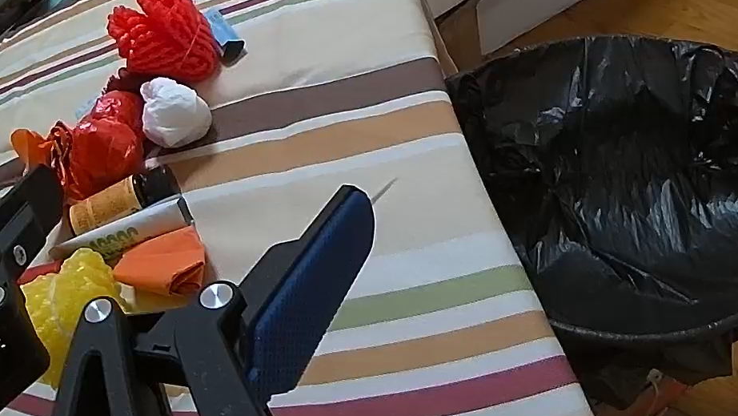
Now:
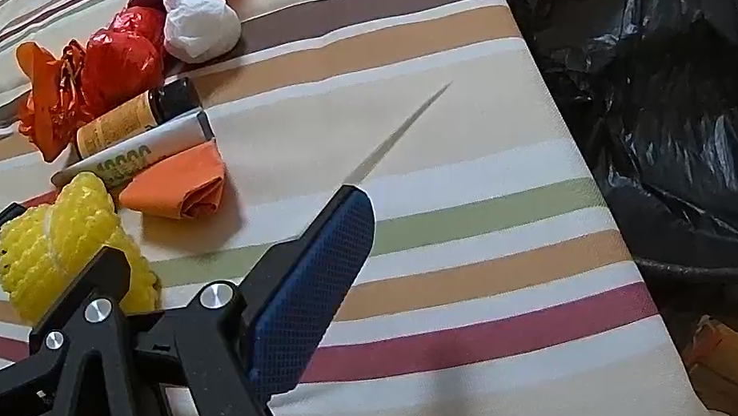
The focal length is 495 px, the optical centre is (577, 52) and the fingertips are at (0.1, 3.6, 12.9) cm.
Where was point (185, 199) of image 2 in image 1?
[173, 280]
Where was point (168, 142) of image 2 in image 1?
[153, 224]
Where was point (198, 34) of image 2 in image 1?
[174, 125]
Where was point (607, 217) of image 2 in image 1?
[533, 298]
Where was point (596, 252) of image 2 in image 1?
[524, 329]
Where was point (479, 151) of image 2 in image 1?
[424, 240]
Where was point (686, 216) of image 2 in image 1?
[631, 280]
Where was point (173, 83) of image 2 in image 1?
[153, 169]
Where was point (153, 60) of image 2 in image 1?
[134, 147]
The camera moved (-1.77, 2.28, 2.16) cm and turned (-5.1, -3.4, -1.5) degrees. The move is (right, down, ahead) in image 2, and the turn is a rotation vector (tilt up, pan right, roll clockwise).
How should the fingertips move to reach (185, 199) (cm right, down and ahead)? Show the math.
Match in image 1: (173, 280)
Lens distortion: too large to triangulate
Estimated depth ≈ 12.5 cm
Right of the camera ≈ -13.5 cm
Down from the camera ≈ 5.1 cm
From the fingertips = (right, down, depth) - fingertips = (-13.5, 5.1, 12.5) - (0.1, 3.6, 12.9) = (-13.6, 1.5, -0.4) cm
Would the fingertips close on that exact spot? no
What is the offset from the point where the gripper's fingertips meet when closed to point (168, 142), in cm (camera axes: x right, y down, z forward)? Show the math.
Match in image 1: (153, 224)
Lens distortion: too large to triangulate
Estimated depth ≈ 14.8 cm
Right of the camera ≈ -16.7 cm
Down from the camera ≈ 3.7 cm
From the fingertips = (right, down, depth) - fingertips = (-16.7, 3.7, 14.8) - (0.1, 3.6, 12.9) = (-16.8, 0.1, 1.9) cm
Would the fingertips close on that exact spot? no
